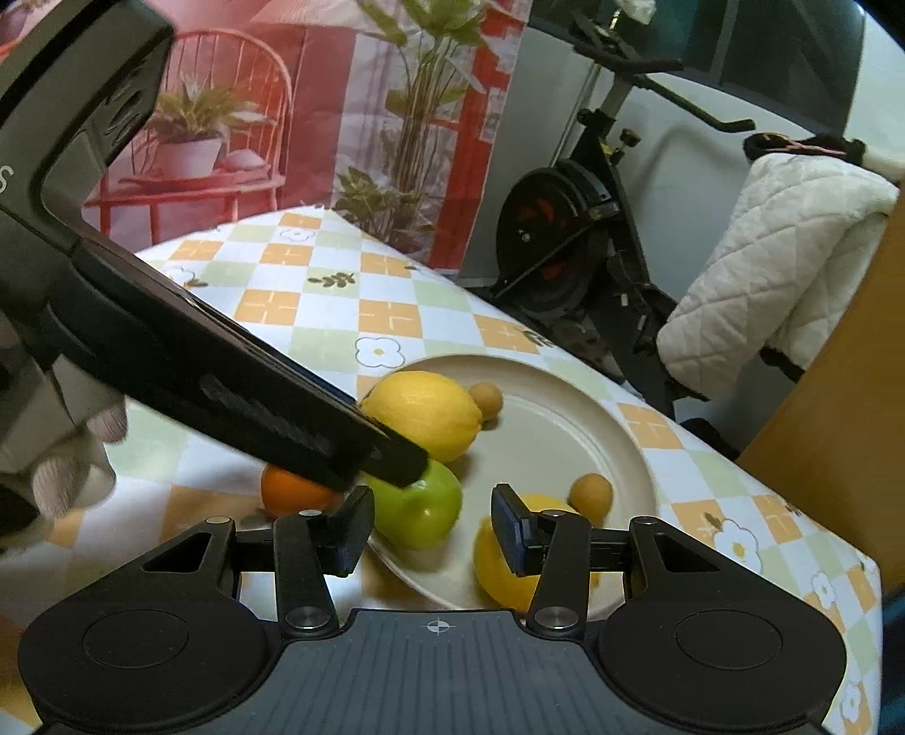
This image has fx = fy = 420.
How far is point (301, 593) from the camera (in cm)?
6.4
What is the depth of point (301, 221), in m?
0.51
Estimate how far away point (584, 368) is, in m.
0.38
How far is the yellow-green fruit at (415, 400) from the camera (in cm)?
22.9
